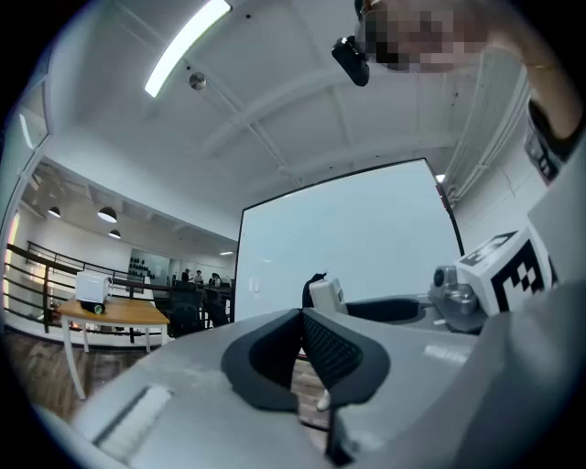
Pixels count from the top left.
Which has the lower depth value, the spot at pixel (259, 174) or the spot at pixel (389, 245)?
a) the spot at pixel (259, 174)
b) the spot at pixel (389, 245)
b
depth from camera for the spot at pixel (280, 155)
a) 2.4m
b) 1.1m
a
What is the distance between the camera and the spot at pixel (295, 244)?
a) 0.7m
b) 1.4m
a
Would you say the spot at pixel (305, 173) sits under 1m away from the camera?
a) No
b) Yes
a
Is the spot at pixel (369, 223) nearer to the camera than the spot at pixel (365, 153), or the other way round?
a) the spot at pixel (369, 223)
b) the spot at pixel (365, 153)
a
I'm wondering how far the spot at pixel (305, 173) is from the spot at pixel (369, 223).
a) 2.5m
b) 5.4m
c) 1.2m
a
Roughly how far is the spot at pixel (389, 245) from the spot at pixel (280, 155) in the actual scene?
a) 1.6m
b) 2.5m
b
